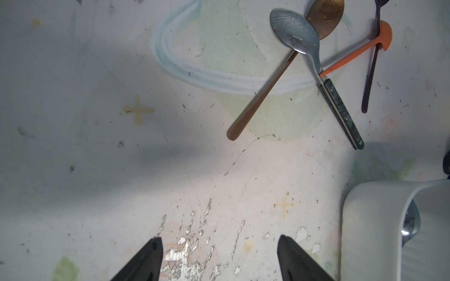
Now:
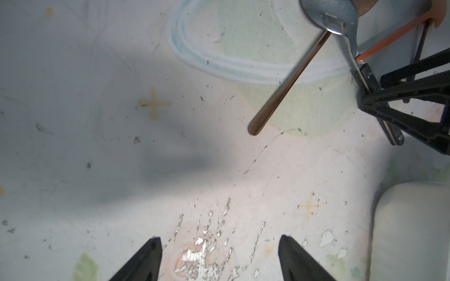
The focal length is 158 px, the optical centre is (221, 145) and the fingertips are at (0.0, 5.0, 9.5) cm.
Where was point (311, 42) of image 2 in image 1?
[282, 59]
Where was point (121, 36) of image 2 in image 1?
[107, 48]
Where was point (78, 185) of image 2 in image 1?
[60, 188]
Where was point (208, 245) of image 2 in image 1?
[190, 244]
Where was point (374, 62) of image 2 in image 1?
[336, 77]
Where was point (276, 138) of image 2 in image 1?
[253, 143]
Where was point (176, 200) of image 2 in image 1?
[159, 201]
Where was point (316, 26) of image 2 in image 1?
[285, 46]
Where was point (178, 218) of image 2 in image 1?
[161, 219]
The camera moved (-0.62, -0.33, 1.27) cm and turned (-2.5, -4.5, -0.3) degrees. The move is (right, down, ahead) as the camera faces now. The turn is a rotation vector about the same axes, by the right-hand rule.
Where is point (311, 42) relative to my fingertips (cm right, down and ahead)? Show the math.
Match in image 1: (282, 59)
Lens distortion: small
With the camera's turn undone = (282, 59) rotated by (2.5, 4.5, 0.3) degrees = (299, 47)
Disparity in x = 299 - 311 = -12 px
Pixels from centre = 299 - 221 = 78 px
Depth = (focal length · move right - pixels from centre · move ahead) / disparity = (158 · (-0.62) - 78 · 1.27) / (-12) = (-97.96 - 99.06) / (-12) = -197.02 / (-12) = 16.4 cm
Right of the camera ≈ 9.4 cm
Down from the camera ≈ -10.1 cm
Offset = (right, down, depth) - fingertips = (9.4, -10.1, 16.4) - (0.0, 5.0, 9.5) = (9.4, -15.1, 6.9) cm
Between the fingers? no
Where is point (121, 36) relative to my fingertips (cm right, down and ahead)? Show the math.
Match in image 1: (107, 48)
Lens distortion: small
With the camera's turn undone = (107, 48) rotated by (2.5, 4.5, 0.3) degrees = (123, 43)
Disparity in y = 43 - 36 = 7 px, too small to triangulate
Depth by eye ≈ 11.5 cm
Right of the camera ≈ -7.3 cm
Down from the camera ≈ -7.5 cm
Offset = (right, down, depth) - fingertips = (-7.3, -7.5, 11.5) - (0.0, 5.0, 9.5) = (-7.3, -12.5, 2.0) cm
Between the fingers? no
